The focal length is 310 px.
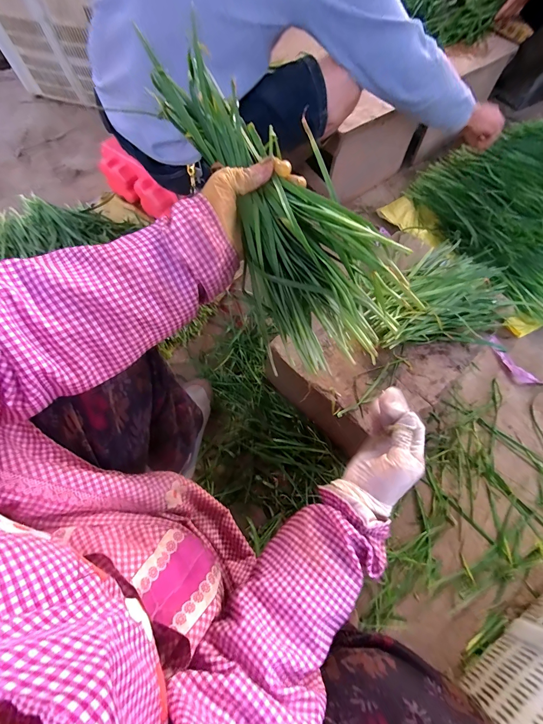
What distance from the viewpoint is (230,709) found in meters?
0.246

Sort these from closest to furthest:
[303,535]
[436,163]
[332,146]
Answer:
[303,535] < [332,146] < [436,163]

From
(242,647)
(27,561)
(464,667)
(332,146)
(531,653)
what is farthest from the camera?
(332,146)

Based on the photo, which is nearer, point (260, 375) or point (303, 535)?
point (303, 535)

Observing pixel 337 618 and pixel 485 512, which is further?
pixel 485 512

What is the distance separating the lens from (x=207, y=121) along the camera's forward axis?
0.298 m

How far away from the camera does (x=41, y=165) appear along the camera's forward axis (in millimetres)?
1019

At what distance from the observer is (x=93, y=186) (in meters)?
1.062

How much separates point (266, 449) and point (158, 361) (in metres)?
0.383

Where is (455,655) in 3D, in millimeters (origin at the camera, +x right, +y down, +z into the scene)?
(341, 543, 575)

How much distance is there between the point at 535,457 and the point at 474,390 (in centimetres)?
18.8

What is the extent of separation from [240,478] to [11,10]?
60.53 inches

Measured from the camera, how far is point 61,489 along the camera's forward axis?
308mm

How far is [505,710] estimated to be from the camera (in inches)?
17.77

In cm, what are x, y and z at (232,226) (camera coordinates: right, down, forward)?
(-4.0, -13.8, 31.7)

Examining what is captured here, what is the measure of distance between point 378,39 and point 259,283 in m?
0.617

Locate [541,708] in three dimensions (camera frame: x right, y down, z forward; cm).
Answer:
(36.8, 47.2, 42.4)

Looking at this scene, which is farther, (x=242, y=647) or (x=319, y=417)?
(x=319, y=417)

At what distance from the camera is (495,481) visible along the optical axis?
69.1 centimetres

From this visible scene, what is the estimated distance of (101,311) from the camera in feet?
0.932

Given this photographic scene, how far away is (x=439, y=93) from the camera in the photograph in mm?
638

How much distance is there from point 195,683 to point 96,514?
176 millimetres

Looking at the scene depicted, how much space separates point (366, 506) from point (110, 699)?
0.250 meters
